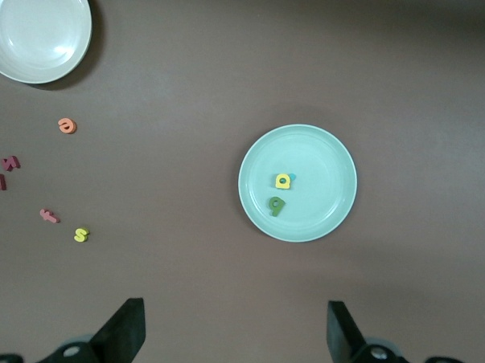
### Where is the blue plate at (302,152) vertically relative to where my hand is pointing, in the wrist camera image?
The blue plate is 8.8 cm up.

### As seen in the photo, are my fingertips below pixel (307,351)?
No.

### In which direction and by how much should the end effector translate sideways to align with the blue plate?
Looks like 8.9 cm right.

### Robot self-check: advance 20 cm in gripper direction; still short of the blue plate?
Yes.

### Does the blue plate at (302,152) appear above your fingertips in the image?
Yes.

